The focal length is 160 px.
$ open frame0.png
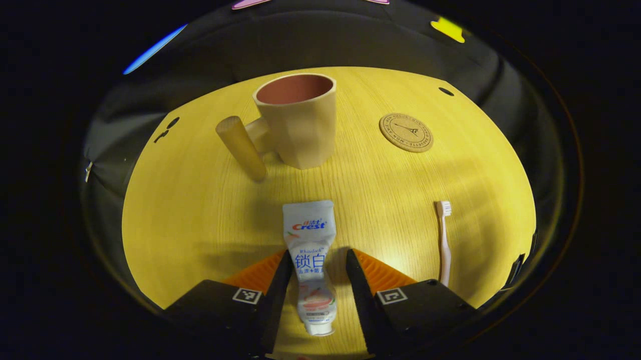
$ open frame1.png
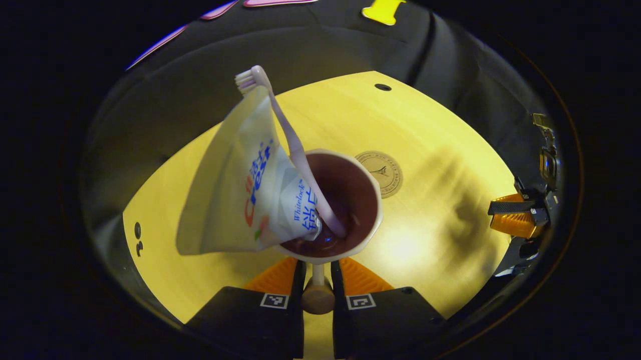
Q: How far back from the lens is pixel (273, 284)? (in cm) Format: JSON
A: {"result_cm": 7.6}
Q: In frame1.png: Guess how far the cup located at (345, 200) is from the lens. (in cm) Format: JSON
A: {"result_cm": 12.6}
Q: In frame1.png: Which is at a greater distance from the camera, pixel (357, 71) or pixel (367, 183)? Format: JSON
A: {"result": "pixel (357, 71)"}
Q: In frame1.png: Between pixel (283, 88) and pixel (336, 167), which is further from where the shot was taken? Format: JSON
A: {"result": "pixel (283, 88)"}
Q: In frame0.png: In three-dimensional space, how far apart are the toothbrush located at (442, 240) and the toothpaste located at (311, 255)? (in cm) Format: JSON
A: {"result_cm": 14.8}
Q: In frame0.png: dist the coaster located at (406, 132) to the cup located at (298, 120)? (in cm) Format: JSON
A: {"result_cm": 17.4}
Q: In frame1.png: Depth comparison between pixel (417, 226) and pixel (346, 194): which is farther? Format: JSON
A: {"result": "pixel (417, 226)"}
